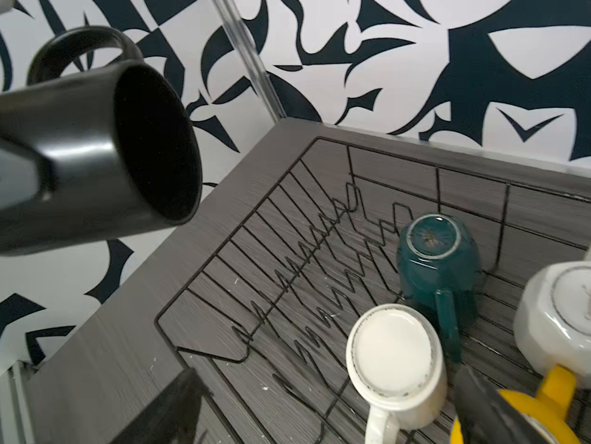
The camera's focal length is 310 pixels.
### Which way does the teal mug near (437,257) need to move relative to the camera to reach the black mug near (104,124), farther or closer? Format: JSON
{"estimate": "closer"}

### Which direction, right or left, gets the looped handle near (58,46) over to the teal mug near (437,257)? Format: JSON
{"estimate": "right"}

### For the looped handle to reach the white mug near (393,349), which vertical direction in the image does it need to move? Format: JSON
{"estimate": "down"}

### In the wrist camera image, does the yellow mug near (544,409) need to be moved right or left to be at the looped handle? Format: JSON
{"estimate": "left"}

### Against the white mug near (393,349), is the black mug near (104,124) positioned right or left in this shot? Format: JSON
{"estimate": "left"}

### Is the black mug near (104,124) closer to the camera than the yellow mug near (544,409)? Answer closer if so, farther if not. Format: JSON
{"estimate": "closer"}

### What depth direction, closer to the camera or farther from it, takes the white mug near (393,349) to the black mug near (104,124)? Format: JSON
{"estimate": "closer"}

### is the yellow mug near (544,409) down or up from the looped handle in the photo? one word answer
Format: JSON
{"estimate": "down"}

